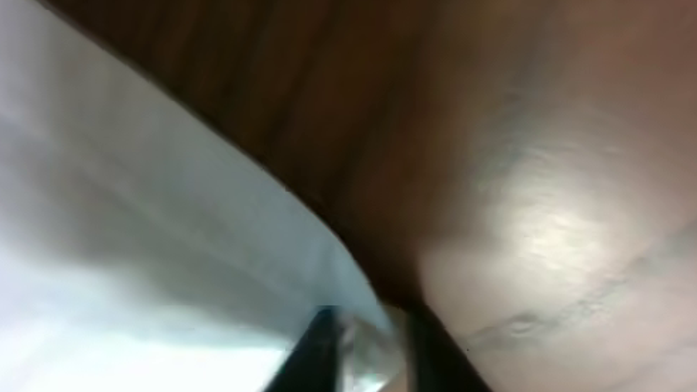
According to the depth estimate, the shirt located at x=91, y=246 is 93 mm from the camera.
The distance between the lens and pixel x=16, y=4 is 76 mm.
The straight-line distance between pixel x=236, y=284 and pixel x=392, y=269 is 32 mm.
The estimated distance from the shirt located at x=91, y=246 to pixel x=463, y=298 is 75 mm.
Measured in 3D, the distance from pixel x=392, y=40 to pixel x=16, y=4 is 62 mm.
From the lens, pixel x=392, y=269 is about 93 mm away.
